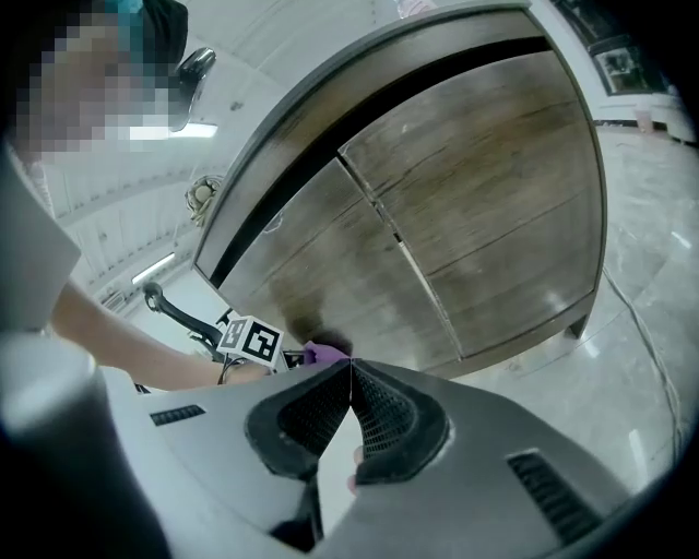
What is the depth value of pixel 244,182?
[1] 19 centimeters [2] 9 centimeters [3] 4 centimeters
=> [1]
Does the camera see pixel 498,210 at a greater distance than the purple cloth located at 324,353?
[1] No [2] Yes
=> [1]
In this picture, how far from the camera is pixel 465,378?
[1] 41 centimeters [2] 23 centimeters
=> [1]
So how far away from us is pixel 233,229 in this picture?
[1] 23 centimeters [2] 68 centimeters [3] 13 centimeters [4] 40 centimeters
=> [1]
